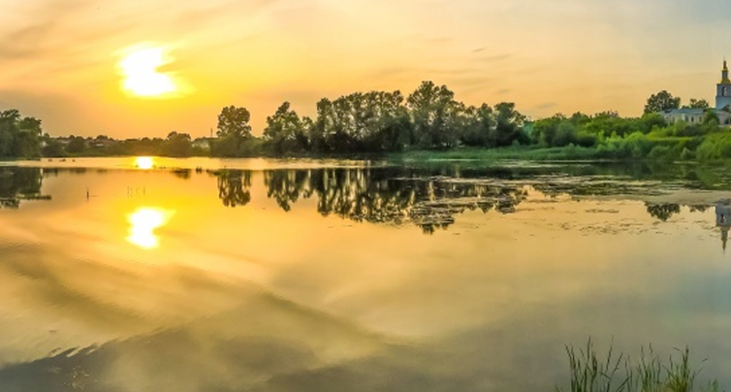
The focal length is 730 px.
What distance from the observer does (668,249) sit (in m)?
20.4

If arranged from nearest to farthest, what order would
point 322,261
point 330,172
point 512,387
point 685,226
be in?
1. point 512,387
2. point 322,261
3. point 685,226
4. point 330,172

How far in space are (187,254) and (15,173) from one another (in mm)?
61170

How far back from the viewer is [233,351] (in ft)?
38.5

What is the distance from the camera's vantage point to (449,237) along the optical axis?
2378 cm

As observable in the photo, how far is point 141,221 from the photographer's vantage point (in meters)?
30.4

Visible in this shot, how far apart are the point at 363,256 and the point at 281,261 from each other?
2.25 metres

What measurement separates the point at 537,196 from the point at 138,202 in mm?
21326

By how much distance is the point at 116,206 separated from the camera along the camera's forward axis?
123 ft

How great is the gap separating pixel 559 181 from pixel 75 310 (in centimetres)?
4120

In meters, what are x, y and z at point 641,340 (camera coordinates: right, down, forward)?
(4.43, 2.31, 11.65)

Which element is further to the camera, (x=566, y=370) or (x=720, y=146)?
(x=720, y=146)

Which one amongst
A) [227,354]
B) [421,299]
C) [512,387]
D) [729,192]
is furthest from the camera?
[729,192]

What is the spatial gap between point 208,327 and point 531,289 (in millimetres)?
6726

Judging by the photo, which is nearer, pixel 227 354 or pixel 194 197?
pixel 227 354

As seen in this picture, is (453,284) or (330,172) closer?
(453,284)

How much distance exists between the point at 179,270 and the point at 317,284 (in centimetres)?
426

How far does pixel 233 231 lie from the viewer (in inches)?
1049

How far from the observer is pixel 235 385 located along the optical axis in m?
10.1

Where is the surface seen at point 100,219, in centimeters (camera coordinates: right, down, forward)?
(-1109, 99, 3131)

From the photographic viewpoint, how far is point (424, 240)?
918 inches

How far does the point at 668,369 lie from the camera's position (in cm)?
1003

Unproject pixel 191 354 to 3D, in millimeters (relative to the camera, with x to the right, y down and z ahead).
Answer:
(-2699, 2465, 11612)
